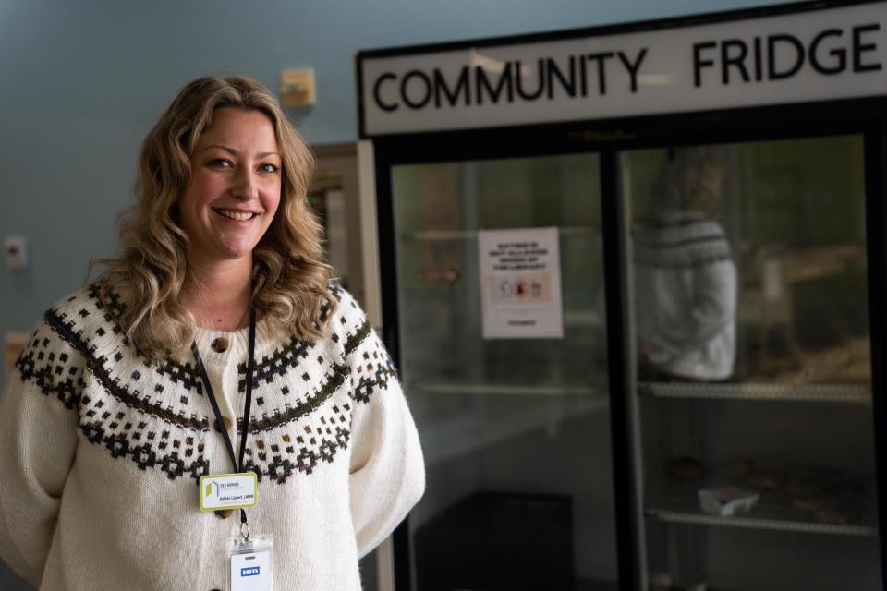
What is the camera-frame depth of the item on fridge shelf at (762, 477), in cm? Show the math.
Edge pixels: (731, 468), (785, 484)
Physical size across the line of sight ≈ 19.0 cm
Size in pixels = sqrt((785 - 731)^2 + (484 - 468)^2) = 56 px
Focal length ≈ 940 px
Depth = focal length * physical size / size in pixels = 940 * 19.0 / 56 = 318.9 cm
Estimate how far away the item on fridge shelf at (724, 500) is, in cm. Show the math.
Edge pixels: (697, 499), (759, 499)
Physical size across the line of sight ≈ 19.8 cm
Size in pixels = 759 - 697 = 62 px
Depth = focal length * physical size / size in pixels = 940 * 19.8 / 62 = 300.2 cm
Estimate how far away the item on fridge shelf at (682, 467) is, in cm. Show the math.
Edge pixels: (665, 469), (703, 469)
Physical size across the line of sight ≈ 13.3 cm
Size in pixels = 703 - 665 = 38 px
Depth = focal length * physical size / size in pixels = 940 * 13.3 / 38 = 329.0 cm
